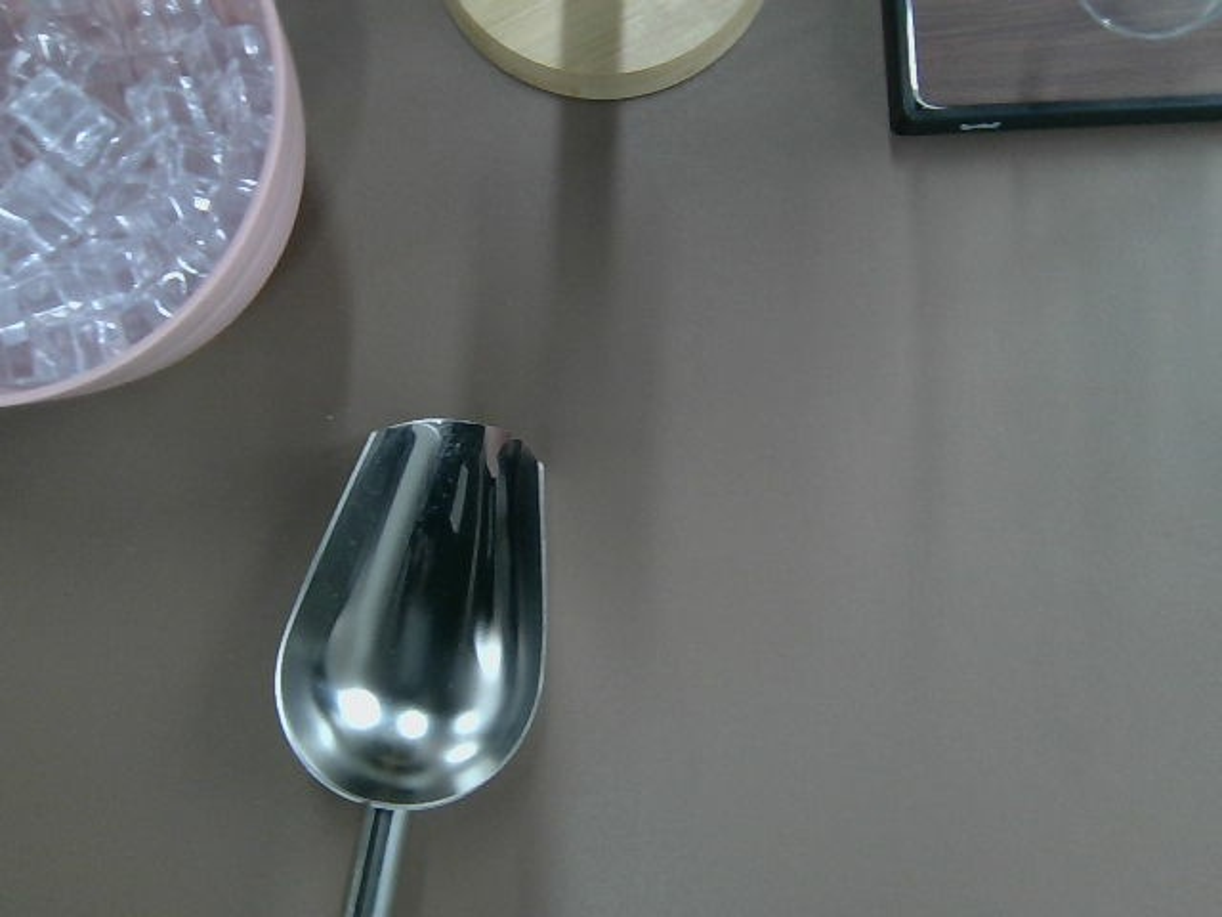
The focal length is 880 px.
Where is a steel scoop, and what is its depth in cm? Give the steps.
Location: (409, 667)
Edge pixels: (291, 619), (532, 715)
Apparent size = √((532 - 291)² + (715 - 619)²) = 259 px
True size ≈ 9.5 cm
Distance from the camera = focal length · true size / apparent size = 880 · 9.5 / 259 = 32.3 cm
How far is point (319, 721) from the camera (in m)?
0.314
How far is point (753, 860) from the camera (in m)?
0.348
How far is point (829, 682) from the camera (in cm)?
35.1
